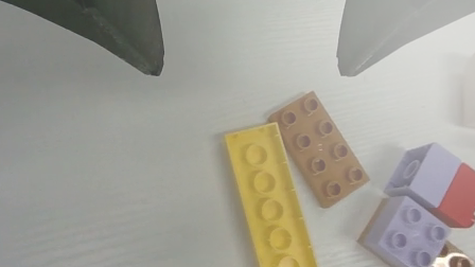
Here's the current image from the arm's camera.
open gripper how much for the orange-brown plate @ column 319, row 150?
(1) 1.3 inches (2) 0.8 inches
1
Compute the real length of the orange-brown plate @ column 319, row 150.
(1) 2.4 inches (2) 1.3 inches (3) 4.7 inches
1
